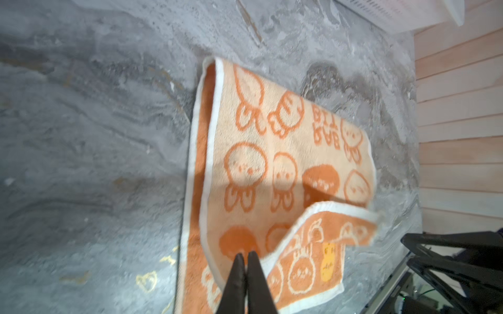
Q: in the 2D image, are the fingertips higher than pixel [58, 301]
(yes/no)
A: yes
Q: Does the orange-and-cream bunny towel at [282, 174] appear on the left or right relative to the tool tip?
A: right
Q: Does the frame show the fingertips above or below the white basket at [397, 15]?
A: below
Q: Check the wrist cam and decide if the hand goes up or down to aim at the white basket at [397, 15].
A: up
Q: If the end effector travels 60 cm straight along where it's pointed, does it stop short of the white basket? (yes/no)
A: no
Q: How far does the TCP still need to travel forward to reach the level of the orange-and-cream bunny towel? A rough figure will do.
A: about 10 cm
